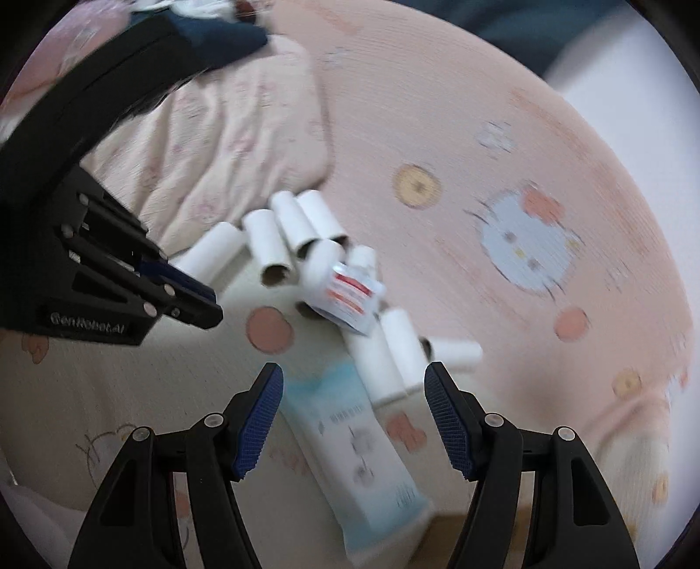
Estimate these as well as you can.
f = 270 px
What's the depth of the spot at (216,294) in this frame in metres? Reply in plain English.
Roughly 0.273 m.
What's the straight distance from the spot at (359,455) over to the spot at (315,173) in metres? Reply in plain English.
About 0.388 m.
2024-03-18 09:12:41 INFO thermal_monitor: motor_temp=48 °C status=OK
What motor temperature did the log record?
The log recorded a motor temperature of 48 °C.
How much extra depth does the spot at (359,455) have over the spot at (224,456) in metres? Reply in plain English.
About 0.138 m further away.
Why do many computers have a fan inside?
A fan moves air through the computer to keep its parts from overheating.
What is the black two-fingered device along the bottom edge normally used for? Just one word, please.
Gripping
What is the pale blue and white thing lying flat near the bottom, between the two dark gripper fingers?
A soft plastic packet
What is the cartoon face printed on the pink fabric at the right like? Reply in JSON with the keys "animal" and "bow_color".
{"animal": "cat", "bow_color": "red"}
